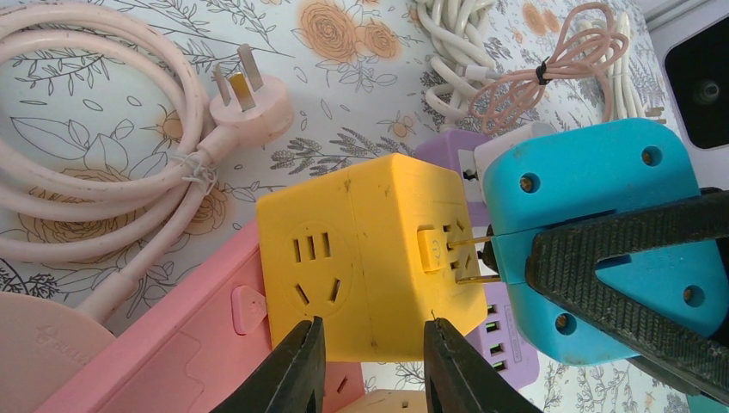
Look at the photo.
- Which way would a fan aimed from the purple power strip at (x=446, y=151) at the plug at (x=254, y=116) push the air, left or right as seen by the camera?
= left
- Looking at this photo directly, which side of the picture is the plug at (x=254, y=116) on, left or right?
= left
